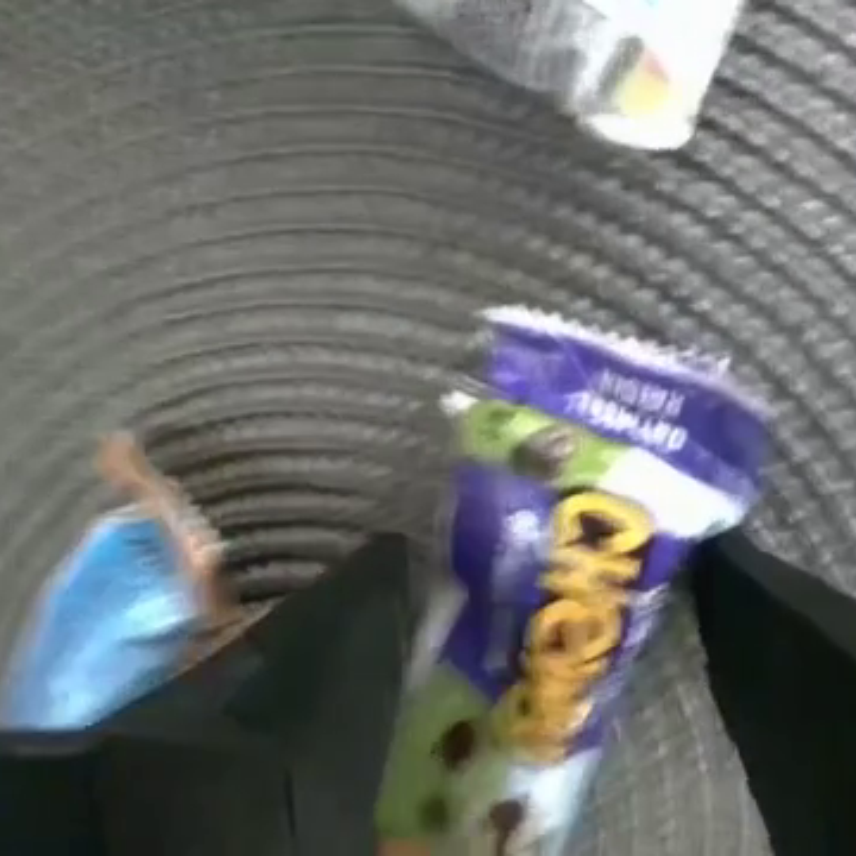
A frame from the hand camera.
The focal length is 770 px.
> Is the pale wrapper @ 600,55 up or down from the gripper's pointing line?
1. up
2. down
1.
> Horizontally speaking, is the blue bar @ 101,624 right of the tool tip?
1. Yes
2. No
2.
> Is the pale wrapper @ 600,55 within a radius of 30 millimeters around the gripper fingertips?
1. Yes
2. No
2.
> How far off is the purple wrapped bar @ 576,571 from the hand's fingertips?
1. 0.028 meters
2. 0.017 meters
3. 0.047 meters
2.
